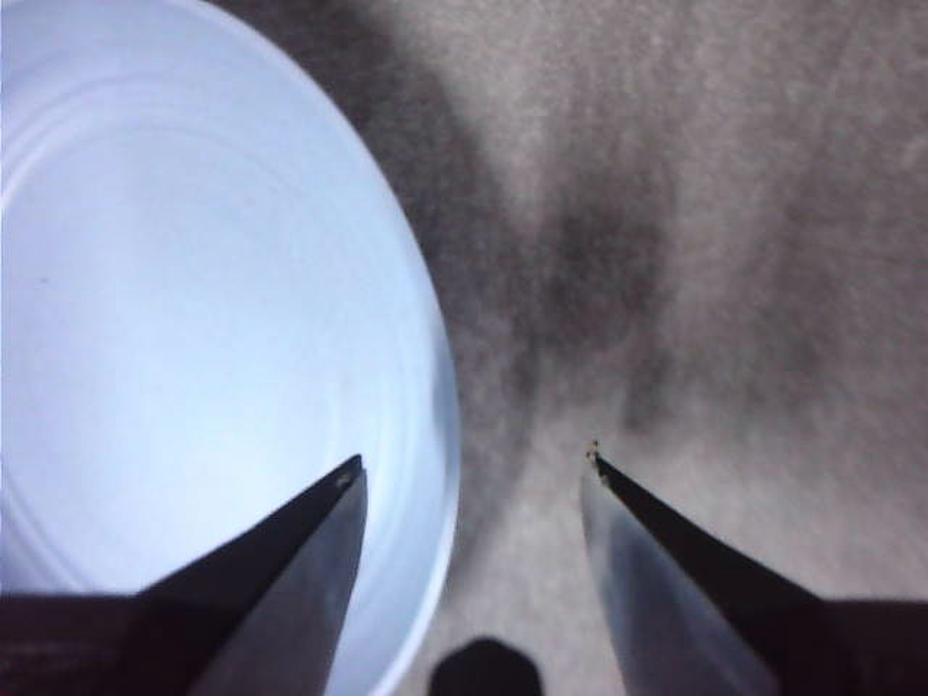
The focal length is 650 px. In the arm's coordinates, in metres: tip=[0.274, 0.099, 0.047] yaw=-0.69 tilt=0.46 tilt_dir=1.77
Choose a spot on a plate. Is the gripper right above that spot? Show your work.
Plate: pixel (224, 326)
Spot straight below the gripper: (530, 459)
Gap right in the image ≈ -0.081 m
Gap up in the image ≈ 0.029 m
Image right, in the arm's axes = (cos(yaw), sin(yaw)) = (cos(-0.69), sin(-0.69)) = (0.771, -0.637)
Image up, in the arm's axes = (-sin(yaw), cos(yaw)) = (0.637, 0.771)
Move = gap right · image right + gap up · image up = -0.081 · (0.771, -0.637) + 0.029 · (0.637, 0.771) = (-0.044, 0.074) m
Goal = tip + move = (0.274, 0.099) + (-0.044, 0.074) = (0.230, 0.173) m
Length of the move = √((-0.044)² + 0.074²) = 0.086 m
Lined up (within 0.02 m)? 0.086 ≥ 0.02, so no
